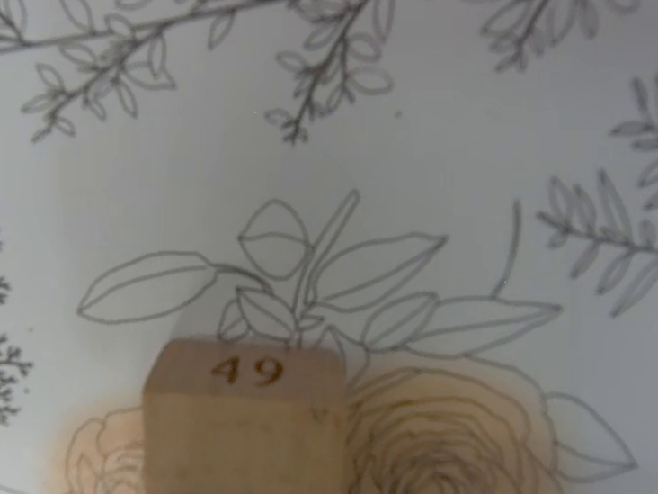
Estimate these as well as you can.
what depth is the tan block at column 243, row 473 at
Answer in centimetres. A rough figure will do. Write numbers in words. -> Seven centimetres
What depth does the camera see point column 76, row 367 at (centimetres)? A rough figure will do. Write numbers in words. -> Eight centimetres
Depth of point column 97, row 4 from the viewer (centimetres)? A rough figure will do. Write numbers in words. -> Seven centimetres
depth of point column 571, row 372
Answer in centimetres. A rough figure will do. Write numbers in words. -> Nine centimetres
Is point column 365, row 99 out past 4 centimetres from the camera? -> Yes
